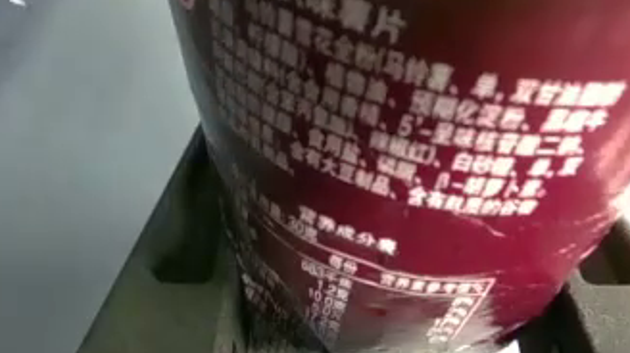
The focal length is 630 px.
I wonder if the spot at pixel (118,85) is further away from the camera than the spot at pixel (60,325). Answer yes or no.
yes
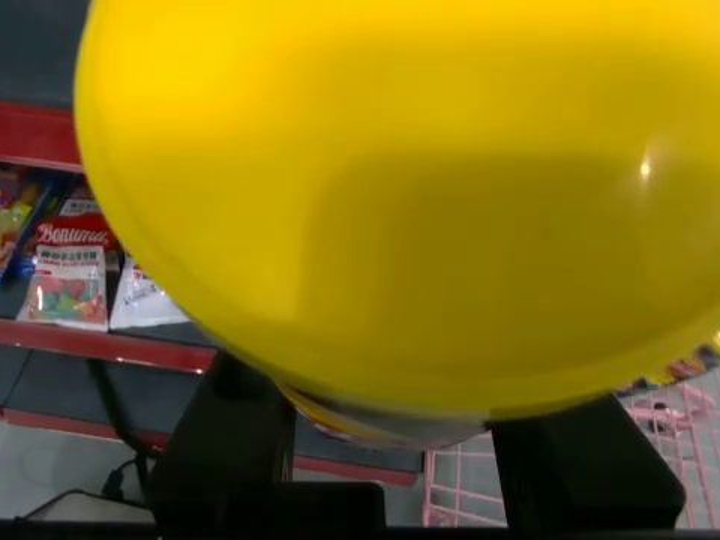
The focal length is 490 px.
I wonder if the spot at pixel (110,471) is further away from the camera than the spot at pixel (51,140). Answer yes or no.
yes
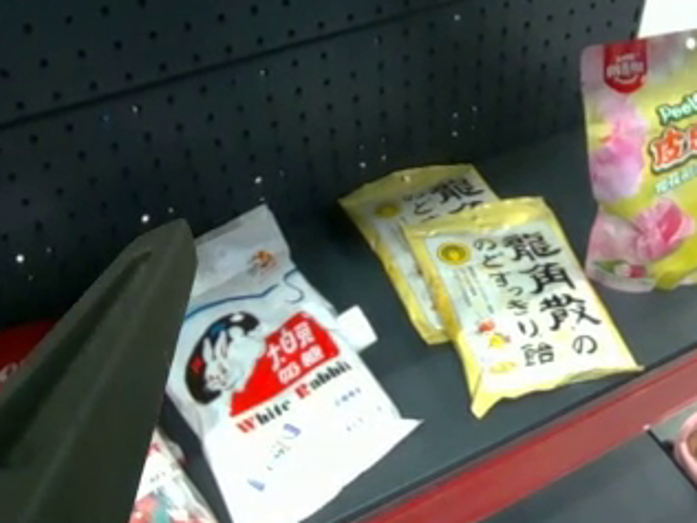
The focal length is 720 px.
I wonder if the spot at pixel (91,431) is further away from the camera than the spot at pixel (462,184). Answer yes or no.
no
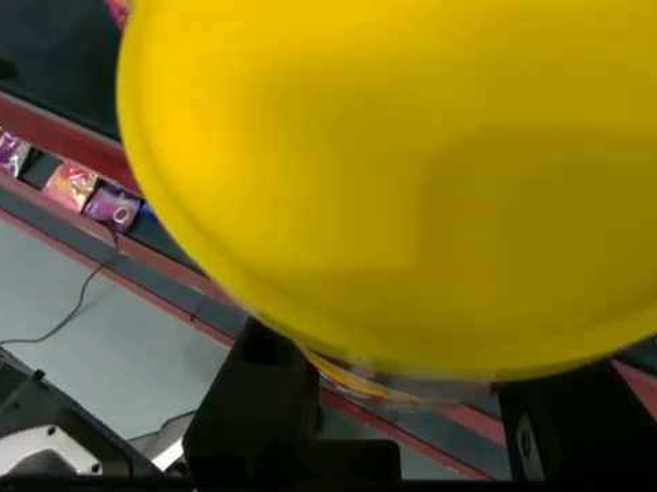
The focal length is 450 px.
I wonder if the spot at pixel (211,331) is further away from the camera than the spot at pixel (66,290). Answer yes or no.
no
